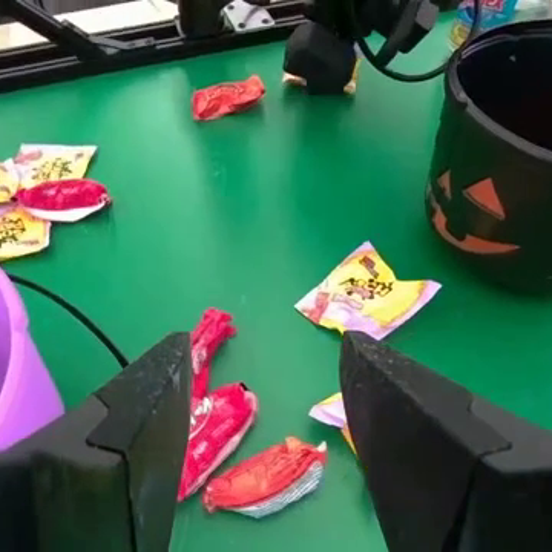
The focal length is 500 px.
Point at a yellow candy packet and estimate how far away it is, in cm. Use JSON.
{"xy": [362, 301], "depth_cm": 35.5}
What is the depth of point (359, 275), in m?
0.379
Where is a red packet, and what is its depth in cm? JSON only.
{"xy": [226, 98], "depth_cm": 52.9}
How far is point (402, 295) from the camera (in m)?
0.352
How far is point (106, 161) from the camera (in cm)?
50.1
